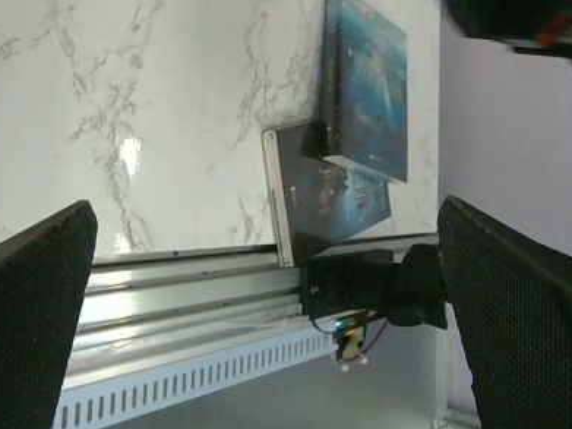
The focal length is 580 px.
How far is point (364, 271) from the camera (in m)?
0.682
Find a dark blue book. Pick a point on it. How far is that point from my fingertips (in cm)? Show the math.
Where the fingertips would meet: at (262, 212), depth ≈ 14.9 cm
Dark blue book: at (363, 103), depth ≈ 69.1 cm
Ahead = object depth - fingertip depth = 69.1 - 14.9 = 54.2 cm
Right of the fingertips ≈ 11.6 cm
Down from the fingertips ≈ -6.4 cm
Total distance = √(ahead² + right² + down²) = √(54.2² + 11.6² + (-6.4)²) = 55.8 cm
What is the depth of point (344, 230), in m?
0.698
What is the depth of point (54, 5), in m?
0.451
